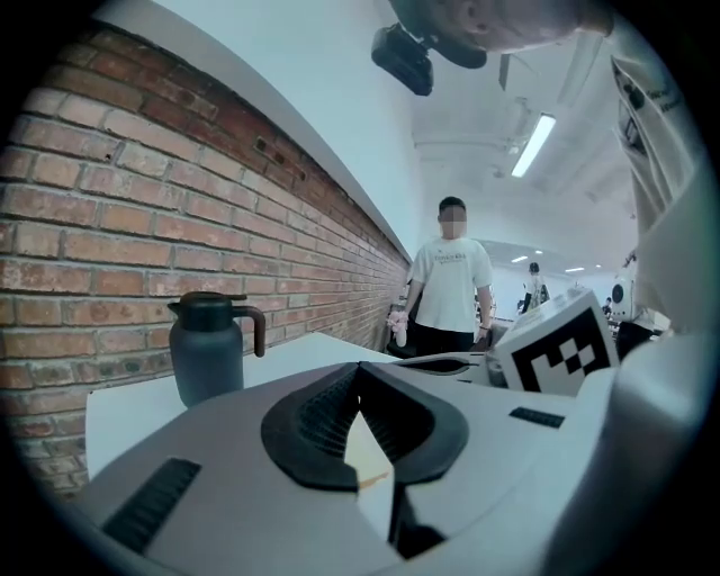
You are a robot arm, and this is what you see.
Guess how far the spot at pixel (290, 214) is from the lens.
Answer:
20.4 inches
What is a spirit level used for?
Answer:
A spirit level is used to check whether a surface is level or upright.
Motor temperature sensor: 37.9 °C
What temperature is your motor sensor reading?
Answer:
37.9 °C
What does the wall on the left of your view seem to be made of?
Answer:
The wall seems to be made of brick.
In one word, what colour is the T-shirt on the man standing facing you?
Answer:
White
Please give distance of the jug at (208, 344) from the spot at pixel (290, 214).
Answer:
17.9 inches
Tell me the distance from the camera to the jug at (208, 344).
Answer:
7.9 inches
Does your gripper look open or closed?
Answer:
It looks closed, with the tips of its black fingers coming together.
